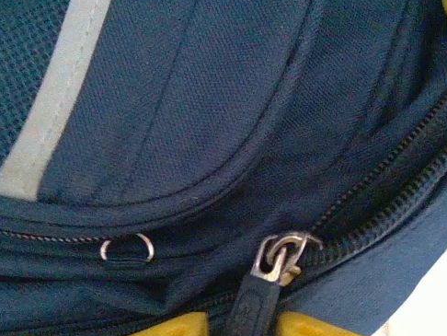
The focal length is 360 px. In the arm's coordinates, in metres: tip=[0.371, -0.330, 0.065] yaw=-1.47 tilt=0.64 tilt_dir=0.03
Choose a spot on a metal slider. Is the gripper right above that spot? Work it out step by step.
Metal slider: pixel (283, 255)
Where the gripper would land: (241, 331)
Gap right in the picture ≈ 0.010 m
Gap up in the picture ≈ 0.019 m
Picture right, in the arm's axes = (cos(yaw), sin(yaw)) = (cos(-1.47), sin(-1.47)) = (0.101, -0.995)
Picture up, in the arm's axes = (-sin(yaw), cos(yaw)) = (0.995, 0.101)
Move = gap right × picture right + gap up × picture up = 0.010 × (0.101, -0.995) + 0.019 × (0.995, 0.101) = (0.020, -0.008) m
Goal = tip + move = (0.371, -0.330) + (0.020, -0.008) = (0.391, -0.338) m
Length of the move = √(0.020² + (-0.008)²) = 0.022 m
Lined up (within 0.02 m)? 0.022 ≥ 0.02, so no
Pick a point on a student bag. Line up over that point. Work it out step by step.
Student bag: pixel (217, 86)
Where the gripper would land: (241, 331)
Gap right in the picture ≈ -0.005 m
Gap up in the picture ≈ 0.058 m
Picture right, in the arm's axes = (cos(yaw), sin(yaw)) = (cos(-1.47), sin(-1.47)) = (0.101, -0.995)
Picture up, in the arm's axes = (-sin(yaw), cos(yaw)) = (0.995, 0.101)
Move = gap right × picture right + gap up × picture up = -0.005 × (0.101, -0.995) + 0.058 × (0.995, 0.101) = (0.057, 0.011) m
Goal = tip + move = (0.371, -0.330) + (0.057, 0.011) = (0.428, -0.319) m
Length of the move = √(0.057² + 0.011²) = 0.058 m
Lined up already (within 0.02 m)? 0.058 ≥ 0.02, so no
